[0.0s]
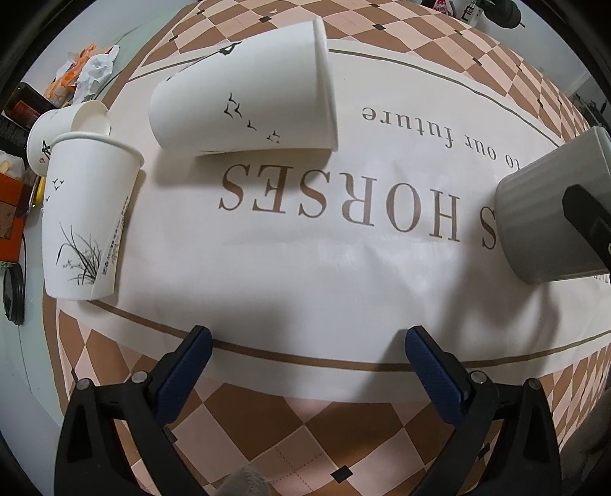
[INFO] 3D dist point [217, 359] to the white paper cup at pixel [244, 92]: 13.6 cm
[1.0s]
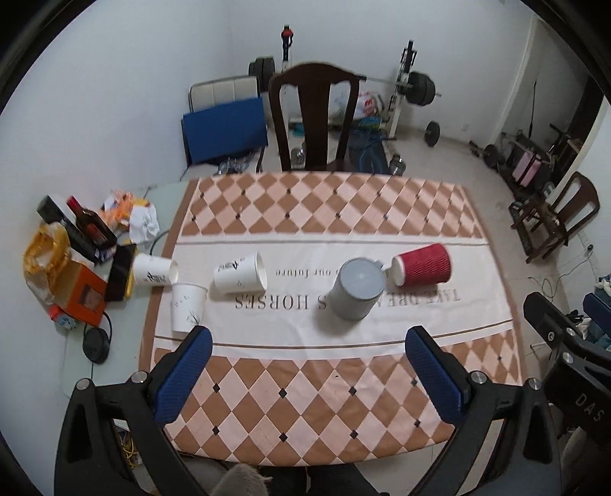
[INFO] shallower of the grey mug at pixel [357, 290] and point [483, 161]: the grey mug at pixel [357, 290]
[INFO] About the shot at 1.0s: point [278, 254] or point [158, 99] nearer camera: point [278, 254]
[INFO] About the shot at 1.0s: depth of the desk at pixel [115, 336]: 39.7 cm
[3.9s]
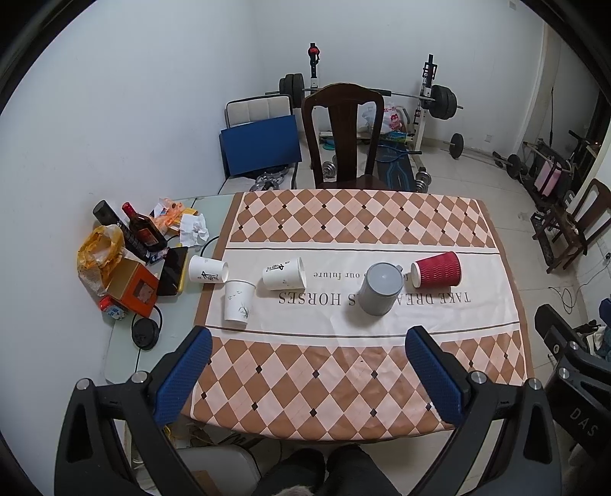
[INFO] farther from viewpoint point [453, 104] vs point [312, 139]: point [453, 104]
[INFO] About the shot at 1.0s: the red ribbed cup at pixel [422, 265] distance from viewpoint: 43.0 cm
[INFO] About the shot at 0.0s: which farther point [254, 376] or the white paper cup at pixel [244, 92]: point [254, 376]
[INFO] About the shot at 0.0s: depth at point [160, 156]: 13.5 cm
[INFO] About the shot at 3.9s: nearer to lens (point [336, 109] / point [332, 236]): point [332, 236]
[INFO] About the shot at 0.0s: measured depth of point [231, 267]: 12.5 cm
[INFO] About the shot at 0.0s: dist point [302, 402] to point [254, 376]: 3.1 cm
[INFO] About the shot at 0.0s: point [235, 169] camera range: 13.1 cm
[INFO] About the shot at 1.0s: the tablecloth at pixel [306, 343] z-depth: 42.1 cm
